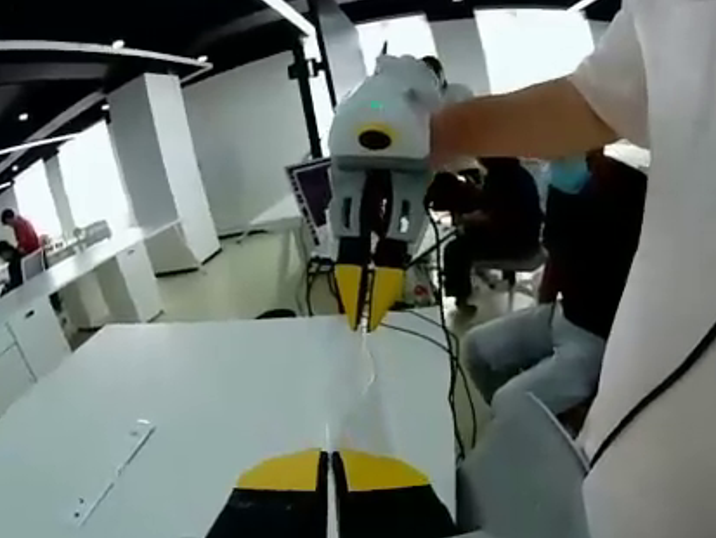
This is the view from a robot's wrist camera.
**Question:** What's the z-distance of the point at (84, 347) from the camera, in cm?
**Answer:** The camera is 99.4 centimetres from the point at (84, 347).

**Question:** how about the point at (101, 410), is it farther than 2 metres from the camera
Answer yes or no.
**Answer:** no

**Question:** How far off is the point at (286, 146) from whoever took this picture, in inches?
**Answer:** Estimated at 183.7 inches.

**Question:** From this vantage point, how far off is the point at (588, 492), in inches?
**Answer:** It's 8.8 inches away.

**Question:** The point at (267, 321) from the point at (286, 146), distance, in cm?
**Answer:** They're about 413.9 centimetres apart.

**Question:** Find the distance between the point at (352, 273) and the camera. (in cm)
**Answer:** Roughly 26.7 centimetres.

